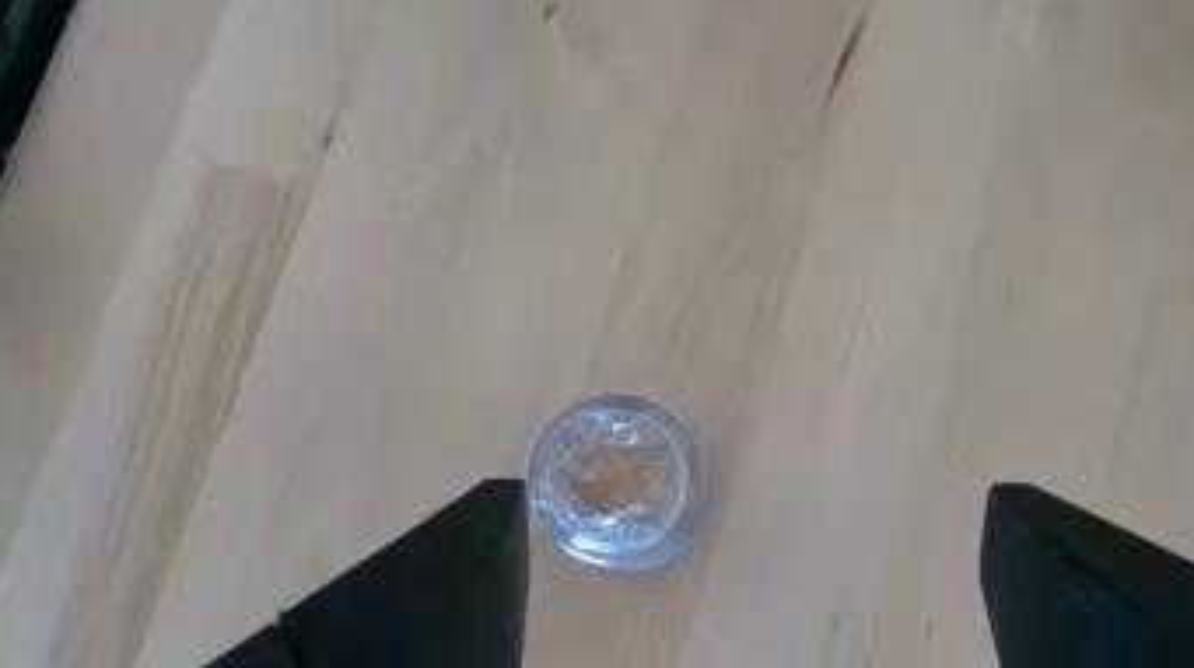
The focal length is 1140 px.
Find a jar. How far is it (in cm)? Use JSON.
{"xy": [611, 477], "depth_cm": 25.6}
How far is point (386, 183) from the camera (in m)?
0.33
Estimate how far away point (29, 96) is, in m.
0.35
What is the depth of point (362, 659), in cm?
7.0
